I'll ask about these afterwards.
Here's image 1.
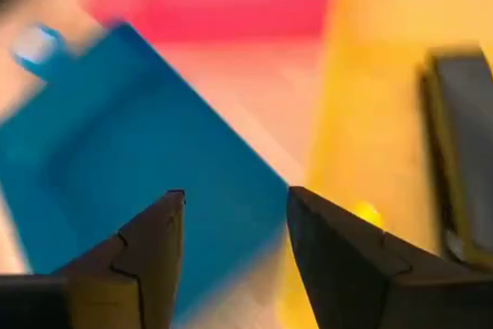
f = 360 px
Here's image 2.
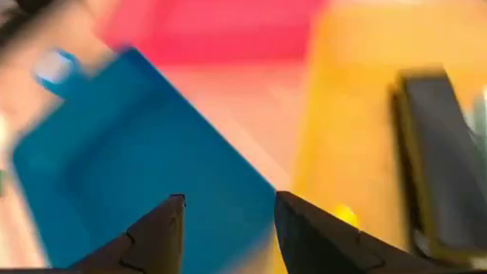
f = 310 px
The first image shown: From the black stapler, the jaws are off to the left as seen in the photo.
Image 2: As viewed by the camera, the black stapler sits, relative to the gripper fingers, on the right.
